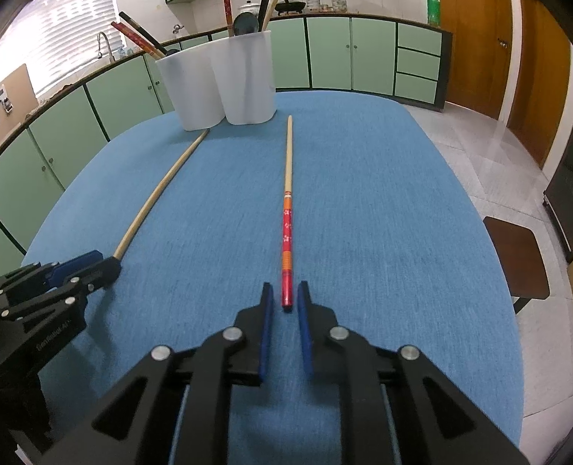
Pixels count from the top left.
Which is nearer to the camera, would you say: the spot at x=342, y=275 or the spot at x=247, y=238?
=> spot at x=342, y=275
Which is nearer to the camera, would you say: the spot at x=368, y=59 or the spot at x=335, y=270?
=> spot at x=335, y=270
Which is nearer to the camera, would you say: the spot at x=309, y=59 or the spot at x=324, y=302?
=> spot at x=324, y=302
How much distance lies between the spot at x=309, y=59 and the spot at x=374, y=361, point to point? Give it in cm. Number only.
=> 215.6
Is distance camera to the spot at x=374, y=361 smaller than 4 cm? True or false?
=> false
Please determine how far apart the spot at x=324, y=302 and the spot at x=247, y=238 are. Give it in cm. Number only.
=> 6.8
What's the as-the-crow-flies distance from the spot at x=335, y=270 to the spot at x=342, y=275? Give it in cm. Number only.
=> 0.5
